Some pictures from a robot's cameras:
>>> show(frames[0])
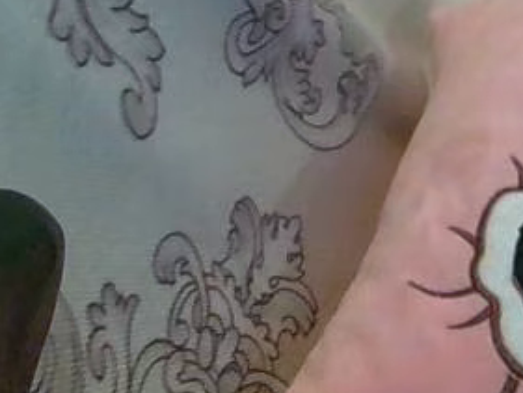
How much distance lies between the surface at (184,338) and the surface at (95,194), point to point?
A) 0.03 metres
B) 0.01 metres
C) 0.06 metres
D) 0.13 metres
C
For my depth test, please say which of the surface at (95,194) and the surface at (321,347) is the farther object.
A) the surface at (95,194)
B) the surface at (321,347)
B
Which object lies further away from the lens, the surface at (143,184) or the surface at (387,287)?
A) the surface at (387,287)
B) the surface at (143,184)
A
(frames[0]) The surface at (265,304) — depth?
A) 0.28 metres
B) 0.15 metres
A
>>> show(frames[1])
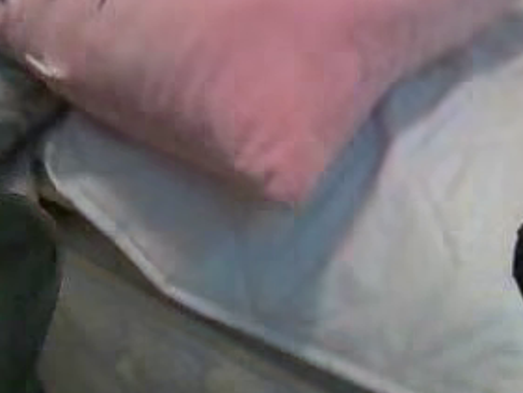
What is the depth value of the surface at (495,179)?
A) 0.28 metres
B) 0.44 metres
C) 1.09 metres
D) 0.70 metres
B
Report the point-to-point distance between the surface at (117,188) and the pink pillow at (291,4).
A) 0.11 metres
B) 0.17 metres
B
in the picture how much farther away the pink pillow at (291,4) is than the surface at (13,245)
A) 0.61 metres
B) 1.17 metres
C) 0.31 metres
C
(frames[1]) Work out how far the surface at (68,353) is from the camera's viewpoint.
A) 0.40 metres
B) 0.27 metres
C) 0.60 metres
C
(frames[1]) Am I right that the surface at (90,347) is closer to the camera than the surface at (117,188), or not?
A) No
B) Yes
A
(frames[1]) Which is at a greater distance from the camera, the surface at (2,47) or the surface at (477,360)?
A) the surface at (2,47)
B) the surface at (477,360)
A
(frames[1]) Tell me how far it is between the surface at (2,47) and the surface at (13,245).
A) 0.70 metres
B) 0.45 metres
B
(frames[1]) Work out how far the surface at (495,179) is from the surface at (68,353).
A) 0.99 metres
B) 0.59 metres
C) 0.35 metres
C
